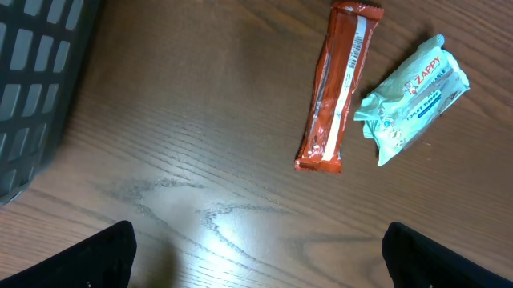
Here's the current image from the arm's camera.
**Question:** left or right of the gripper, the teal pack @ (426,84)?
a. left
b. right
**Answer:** b. right

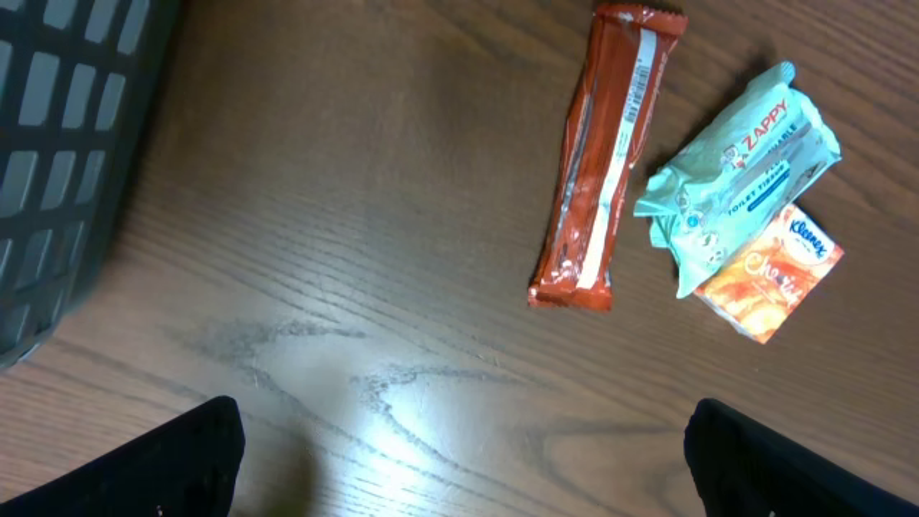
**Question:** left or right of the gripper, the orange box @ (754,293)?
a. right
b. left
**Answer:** a. right

